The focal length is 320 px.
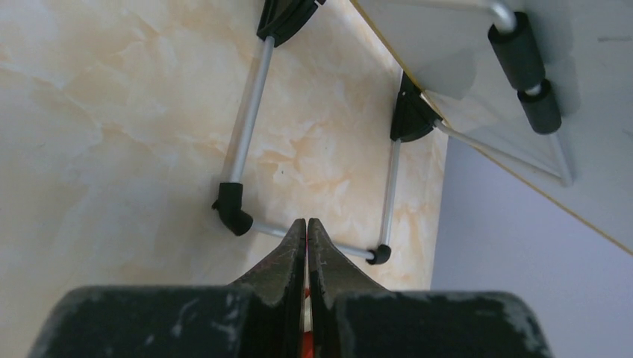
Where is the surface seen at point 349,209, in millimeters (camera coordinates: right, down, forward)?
(23, 20, 228)

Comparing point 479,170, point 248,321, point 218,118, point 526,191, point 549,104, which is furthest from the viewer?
point 479,170

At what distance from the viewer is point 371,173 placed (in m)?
0.252

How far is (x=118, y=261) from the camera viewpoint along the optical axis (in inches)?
4.63

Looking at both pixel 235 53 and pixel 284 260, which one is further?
pixel 235 53

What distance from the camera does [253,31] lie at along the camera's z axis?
16.9cm

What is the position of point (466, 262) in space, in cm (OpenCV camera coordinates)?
(17.3, 9.3, 36.9)

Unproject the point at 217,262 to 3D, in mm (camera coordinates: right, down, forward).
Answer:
(-46, 37, 149)

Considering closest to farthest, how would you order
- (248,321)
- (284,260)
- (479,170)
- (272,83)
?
(248,321), (284,260), (272,83), (479,170)

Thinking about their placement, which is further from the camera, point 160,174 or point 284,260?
point 160,174

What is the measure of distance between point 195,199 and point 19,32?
0.259ft

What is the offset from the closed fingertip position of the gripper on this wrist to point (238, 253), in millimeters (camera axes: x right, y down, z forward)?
(-34, 15, 8)

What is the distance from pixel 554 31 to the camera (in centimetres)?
9.2

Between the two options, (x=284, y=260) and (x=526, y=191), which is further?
(x=526, y=191)

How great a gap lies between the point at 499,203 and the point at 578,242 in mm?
82

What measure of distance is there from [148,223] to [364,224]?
155 millimetres

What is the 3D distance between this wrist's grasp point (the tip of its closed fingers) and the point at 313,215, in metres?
0.050

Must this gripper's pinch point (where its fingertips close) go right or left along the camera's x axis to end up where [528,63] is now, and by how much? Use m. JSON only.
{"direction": "right", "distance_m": 0.069}

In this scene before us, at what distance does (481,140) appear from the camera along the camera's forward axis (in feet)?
0.744

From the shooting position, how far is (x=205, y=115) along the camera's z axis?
147 millimetres

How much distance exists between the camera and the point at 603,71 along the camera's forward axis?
0.095 m

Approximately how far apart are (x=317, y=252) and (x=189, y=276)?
6.9 centimetres

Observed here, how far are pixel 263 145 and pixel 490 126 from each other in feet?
0.454

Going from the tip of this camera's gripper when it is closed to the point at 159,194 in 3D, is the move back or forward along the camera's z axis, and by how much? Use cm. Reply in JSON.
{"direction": "back", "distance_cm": 1.9}

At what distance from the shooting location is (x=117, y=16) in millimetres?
120

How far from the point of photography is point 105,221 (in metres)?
0.115

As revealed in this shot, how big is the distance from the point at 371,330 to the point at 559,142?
0.158 metres
